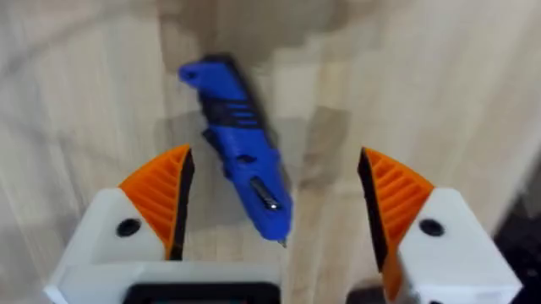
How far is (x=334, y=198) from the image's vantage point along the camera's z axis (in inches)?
14.39

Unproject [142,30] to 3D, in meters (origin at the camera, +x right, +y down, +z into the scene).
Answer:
(-0.103, -0.091, 0.241)

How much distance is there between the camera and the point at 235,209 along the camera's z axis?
34.6 centimetres

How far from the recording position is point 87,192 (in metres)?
0.302

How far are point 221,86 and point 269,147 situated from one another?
7.4cm

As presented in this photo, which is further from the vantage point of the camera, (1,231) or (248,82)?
(1,231)

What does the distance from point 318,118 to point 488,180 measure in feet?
0.853

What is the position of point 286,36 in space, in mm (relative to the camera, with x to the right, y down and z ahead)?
(11, -94, 263)

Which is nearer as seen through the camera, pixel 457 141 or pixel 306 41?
pixel 306 41

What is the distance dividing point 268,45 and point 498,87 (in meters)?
0.253

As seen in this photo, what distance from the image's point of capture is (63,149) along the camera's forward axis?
276 mm

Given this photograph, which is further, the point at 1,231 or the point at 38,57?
the point at 1,231

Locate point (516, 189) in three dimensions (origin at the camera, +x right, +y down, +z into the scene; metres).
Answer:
(0.330, 0.058, 0.420)

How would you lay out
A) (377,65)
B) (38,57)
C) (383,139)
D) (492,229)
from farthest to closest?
(492,229) > (383,139) > (377,65) > (38,57)

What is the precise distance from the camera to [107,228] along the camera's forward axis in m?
0.144

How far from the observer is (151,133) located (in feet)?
0.934

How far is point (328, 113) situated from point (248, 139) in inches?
3.58

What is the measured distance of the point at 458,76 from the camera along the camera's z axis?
1.030 feet

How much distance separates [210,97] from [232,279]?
0.531 ft

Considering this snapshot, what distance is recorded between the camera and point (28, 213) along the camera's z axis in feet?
0.985

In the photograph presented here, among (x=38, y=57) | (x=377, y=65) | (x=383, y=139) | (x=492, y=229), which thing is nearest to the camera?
(x=38, y=57)

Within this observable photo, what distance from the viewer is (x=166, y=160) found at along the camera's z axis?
0.182 m
